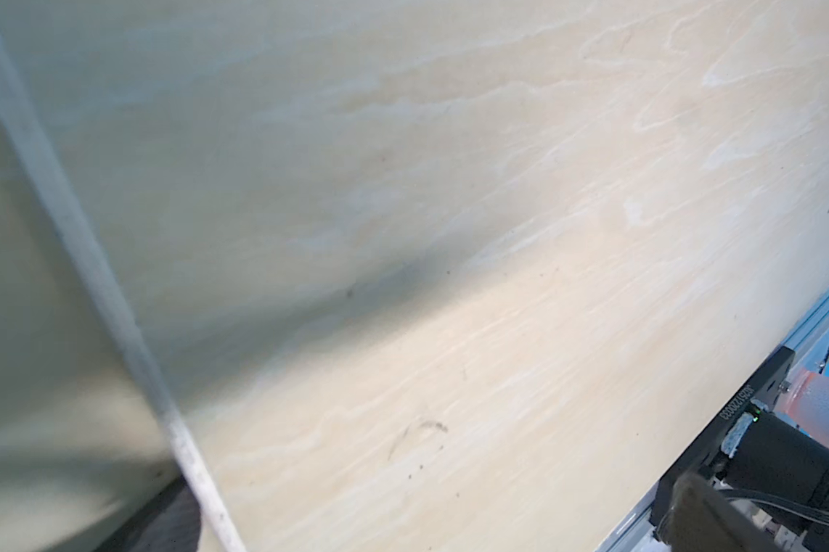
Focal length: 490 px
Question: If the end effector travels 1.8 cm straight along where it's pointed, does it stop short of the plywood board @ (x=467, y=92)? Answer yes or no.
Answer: yes

